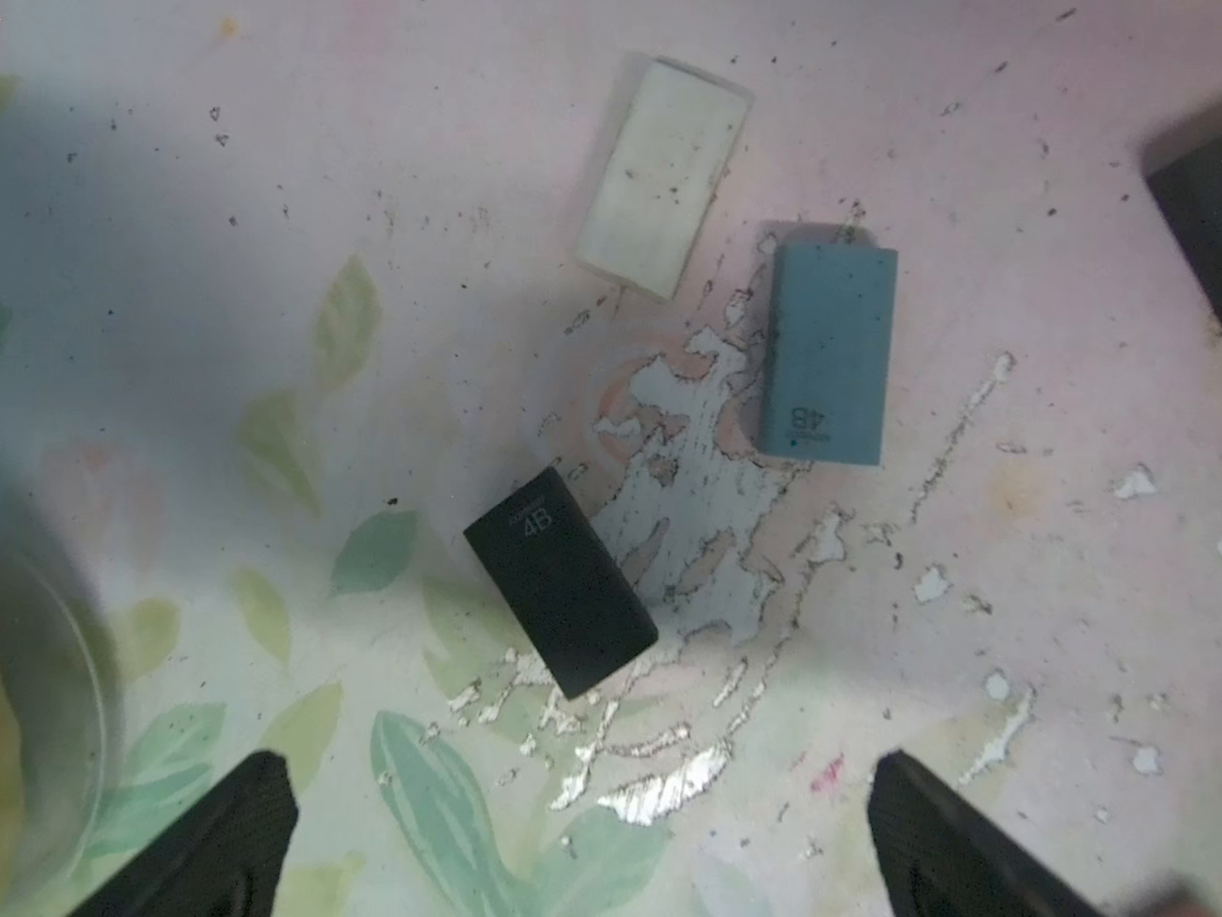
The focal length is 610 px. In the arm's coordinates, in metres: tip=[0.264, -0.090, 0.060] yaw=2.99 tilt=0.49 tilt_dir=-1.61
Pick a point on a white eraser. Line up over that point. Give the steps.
White eraser: at (685, 115)
Where the gripper would land: (599, 643)
Offset right in the image ≈ 0.019 m
Offset up in the image ≈ 0.109 m
Image right, in the arm's axes = (cos(yaw), sin(yaw)) = (cos(2.99), sin(2.99)) = (-0.989, 0.151)
Image up, in the arm's axes = (-sin(yaw), cos(yaw)) = (-0.151, -0.989)
Move = offset right × image right + offset up × image up = 0.019 × (-0.989, 0.151) + 0.109 × (-0.151, -0.989) = (-0.035, -0.105) m
Target = tip + move = (0.264, -0.090) + (-0.035, -0.105) = (0.229, -0.195) m
Length of the move = √((-0.035)² + (-0.105)²) = 0.111 m
Lined up before moving (within 0.02 m)? 0.111 ≥ 0.02, so no
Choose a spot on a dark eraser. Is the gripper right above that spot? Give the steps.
Dark eraser: at (563, 585)
Where the gripper would land: (599, 643)
Offset right in the image ≈ -0.008 m
Offset up in the image ≈ 0.012 m
Image right, in the arm's axes = (cos(yaw), sin(yaw)) = (cos(2.99), sin(2.99)) = (-0.989, 0.151)
Image up, in the arm's axes = (-sin(yaw), cos(yaw)) = (-0.151, -0.989)
Move = offset right × image right + offset up × image up = -0.008 × (-0.989, 0.151) + 0.012 × (-0.151, -0.989) = (0.006, -0.013) m
Target = tip + move = (0.264, -0.090) + (0.006, -0.013) = (0.270, -0.103) m
Length of the move = √(0.006² + (-0.013)²) = 0.014 m
Lined up (within 0.02 m)? 0.014 < 0.02, so yes
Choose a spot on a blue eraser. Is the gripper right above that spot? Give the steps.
Blue eraser: at (830, 338)
Where the gripper would land: (599, 643)
Offset right in the image ≈ 0.050 m
Offset up in the image ≈ 0.062 m
Image right, in the arm's axes = (cos(yaw), sin(yaw)) = (cos(2.99), sin(2.99)) = (-0.989, 0.151)
Image up, in the arm's axes = (-sin(yaw), cos(yaw)) = (-0.151, -0.989)
Move = offset right × image right + offset up × image up = 0.050 × (-0.989, 0.151) + 0.062 × (-0.151, -0.989) = (-0.059, -0.054) m
Target = tip + move = (0.264, -0.090) + (-0.059, -0.054) = (0.205, -0.144) m
Length of the move = √((-0.059)² + (-0.054)²) = 0.080 m
Lined up (within 0.02 m)? 0.080 ≥ 0.02, so no
